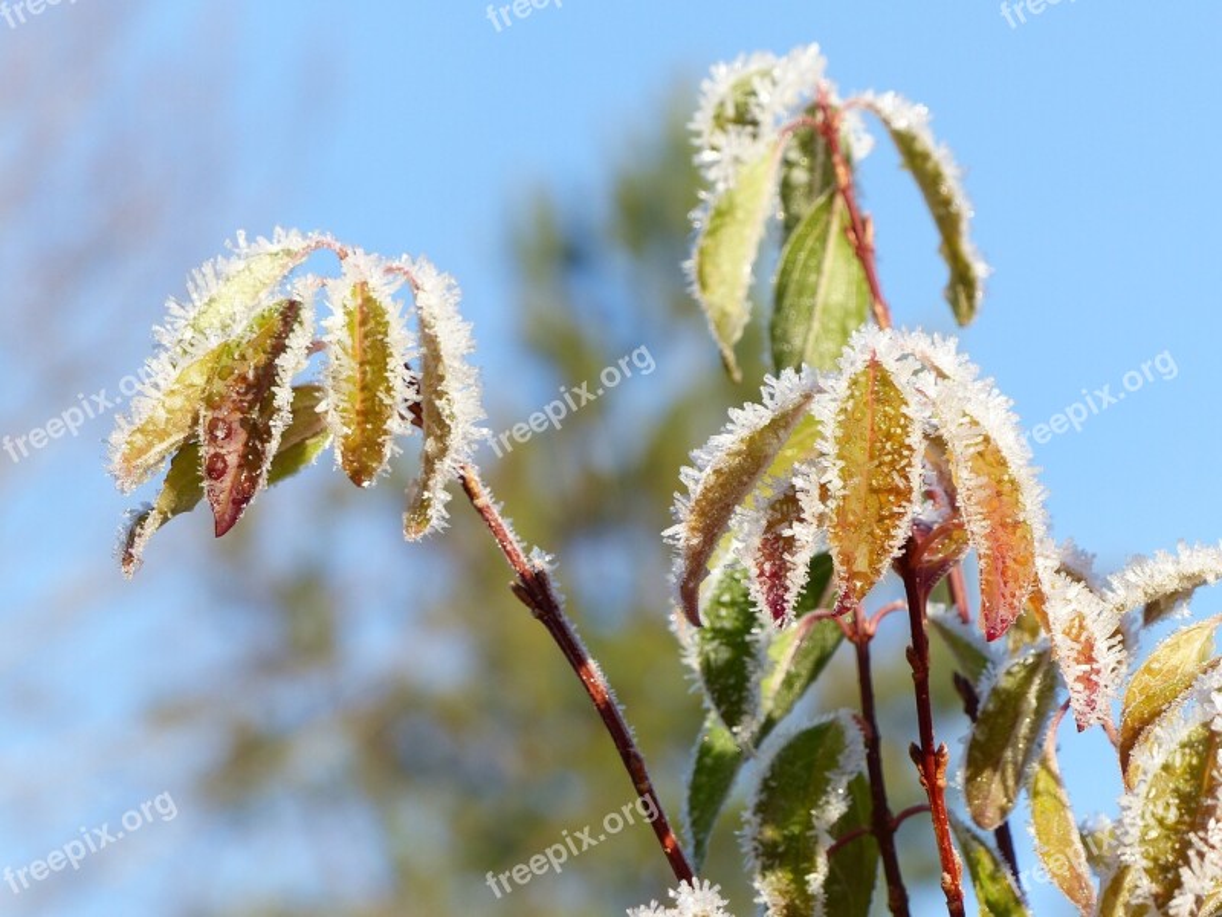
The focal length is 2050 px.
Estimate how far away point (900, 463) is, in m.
0.283
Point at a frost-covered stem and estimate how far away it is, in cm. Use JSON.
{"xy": [576, 657], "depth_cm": 32.5}
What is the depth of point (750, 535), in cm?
29.4
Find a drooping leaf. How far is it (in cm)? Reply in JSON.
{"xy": [869, 463], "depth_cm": 28.3}
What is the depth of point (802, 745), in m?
0.360
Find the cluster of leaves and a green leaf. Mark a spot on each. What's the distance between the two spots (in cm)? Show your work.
Cluster of leaves: pixel (280, 414), depth ≈ 30.4 cm
Green leaf: pixel (730, 480), depth ≈ 29.4 cm
Gap across the image ≈ 6.7 cm
Depth gap = 30.4 − 29.4 = 1.0 cm
Distance = √(gap across the image² + depth gap²) = √(6.7² + 1.0²) = 6.8 cm
